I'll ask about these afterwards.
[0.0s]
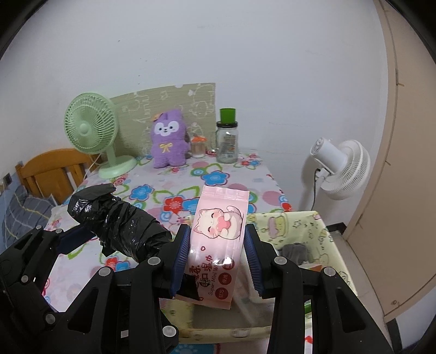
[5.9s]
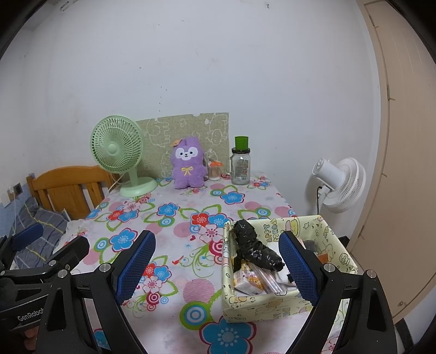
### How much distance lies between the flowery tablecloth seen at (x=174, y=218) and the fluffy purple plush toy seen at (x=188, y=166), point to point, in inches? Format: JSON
{"result_in": 9}

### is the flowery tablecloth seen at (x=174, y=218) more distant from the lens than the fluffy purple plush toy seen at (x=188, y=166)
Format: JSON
{"result": false}

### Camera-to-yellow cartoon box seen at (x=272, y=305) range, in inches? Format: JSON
{"result_in": 6}

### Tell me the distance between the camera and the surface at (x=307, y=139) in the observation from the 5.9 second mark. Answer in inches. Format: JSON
{"result_in": 29}

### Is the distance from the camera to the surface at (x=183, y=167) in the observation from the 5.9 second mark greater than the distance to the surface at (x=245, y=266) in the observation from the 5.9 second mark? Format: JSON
{"result": true}

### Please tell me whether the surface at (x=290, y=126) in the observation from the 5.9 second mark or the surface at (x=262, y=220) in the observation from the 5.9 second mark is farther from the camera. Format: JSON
{"result": "surface at (x=290, y=126) in the observation from the 5.9 second mark"}

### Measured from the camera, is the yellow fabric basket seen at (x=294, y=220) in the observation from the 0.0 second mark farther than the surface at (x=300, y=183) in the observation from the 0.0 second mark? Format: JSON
{"result": false}

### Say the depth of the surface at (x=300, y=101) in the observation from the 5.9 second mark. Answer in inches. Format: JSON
{"result_in": 26}

